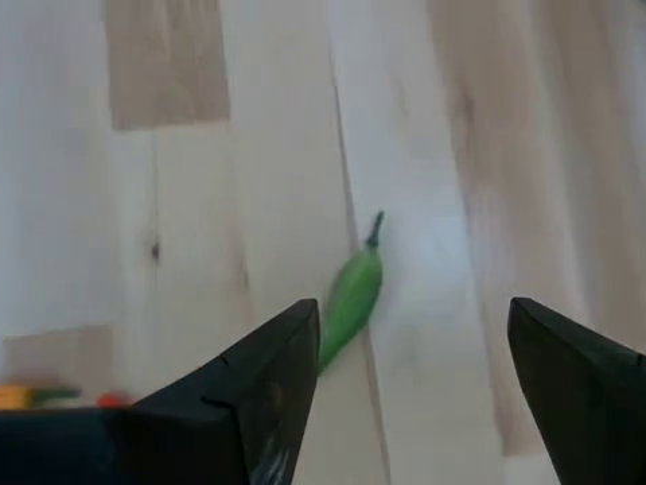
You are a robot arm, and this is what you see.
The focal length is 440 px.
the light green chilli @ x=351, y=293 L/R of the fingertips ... Left
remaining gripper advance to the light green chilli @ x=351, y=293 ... 1.9 inches
